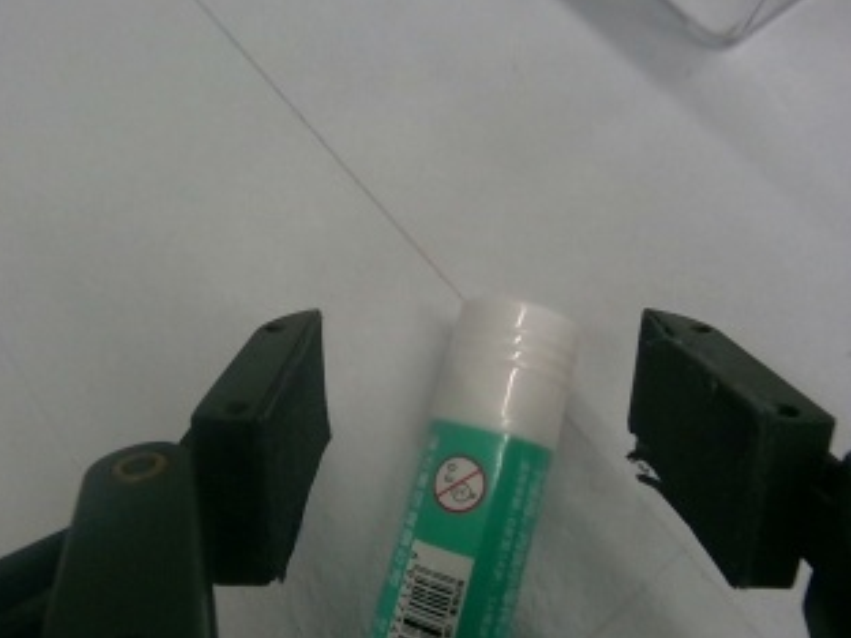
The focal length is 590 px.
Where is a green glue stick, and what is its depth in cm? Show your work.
Pixel: (445, 609)
Edge pixels: (420, 468), (542, 498)
Apparent size = √((542 - 420)² + (498 - 468)²) = 126 px
Actual size ≈ 2.3 cm
Depth = focal length × actual size / apparent size = 590 × 2.3 / 126 = 10.8 cm
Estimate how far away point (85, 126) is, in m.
0.157
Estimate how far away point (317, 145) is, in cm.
15.3
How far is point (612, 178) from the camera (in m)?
0.148
